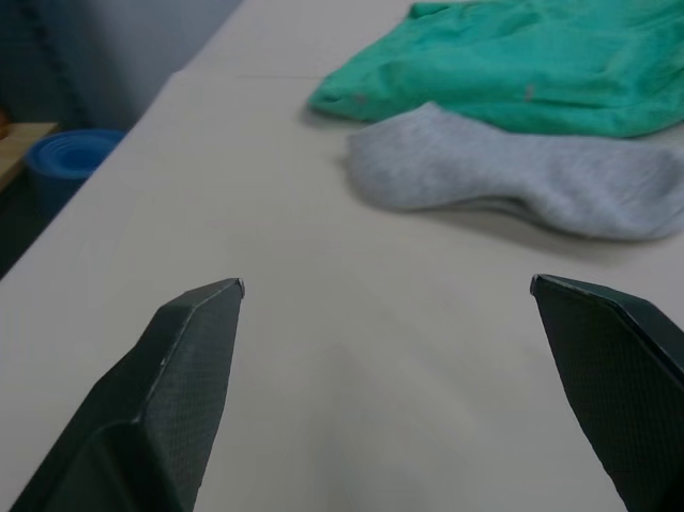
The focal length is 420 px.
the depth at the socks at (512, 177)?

23.0 centimetres

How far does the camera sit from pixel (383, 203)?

24.2 centimetres

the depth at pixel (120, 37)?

84.0 centimetres

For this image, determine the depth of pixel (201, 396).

7.2 centimetres

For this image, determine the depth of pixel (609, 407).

7.3 centimetres

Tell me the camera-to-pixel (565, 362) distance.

8.7 centimetres

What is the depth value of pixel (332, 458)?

12.5 centimetres

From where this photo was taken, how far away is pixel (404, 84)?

29.3 centimetres

